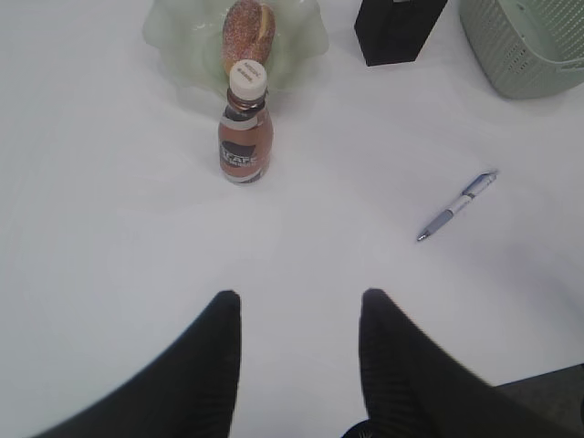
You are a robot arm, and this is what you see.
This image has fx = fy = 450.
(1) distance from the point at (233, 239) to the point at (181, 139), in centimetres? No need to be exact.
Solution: 14 cm.
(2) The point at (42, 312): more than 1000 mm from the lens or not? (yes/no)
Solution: No.
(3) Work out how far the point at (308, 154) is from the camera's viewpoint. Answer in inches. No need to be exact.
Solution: 22 in.
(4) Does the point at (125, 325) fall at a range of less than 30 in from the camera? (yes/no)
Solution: Yes.
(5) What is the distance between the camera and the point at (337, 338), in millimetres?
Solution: 470 mm.
